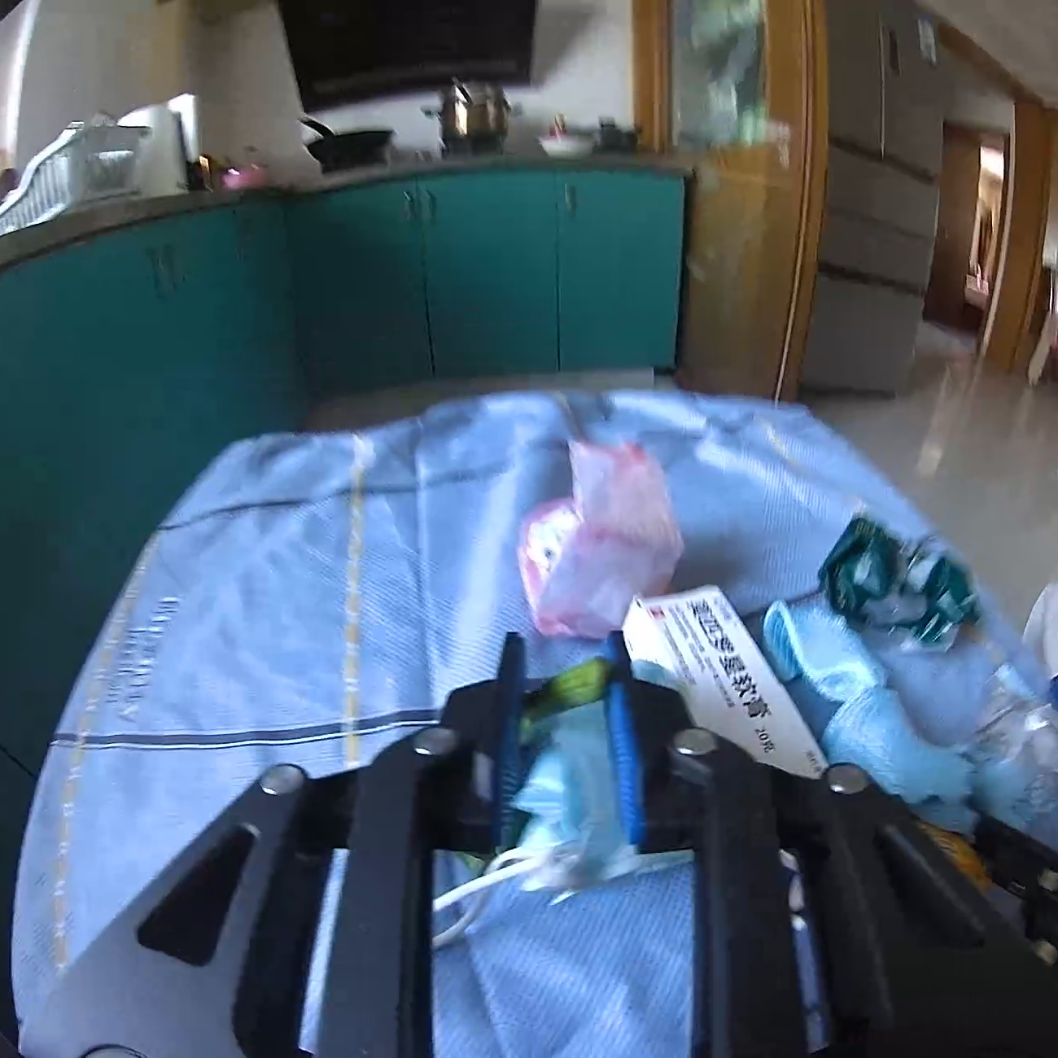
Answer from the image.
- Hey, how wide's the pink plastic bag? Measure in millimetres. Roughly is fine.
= 68
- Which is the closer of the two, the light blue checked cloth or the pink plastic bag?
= pink plastic bag
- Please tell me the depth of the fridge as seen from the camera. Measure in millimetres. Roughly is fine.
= 1564
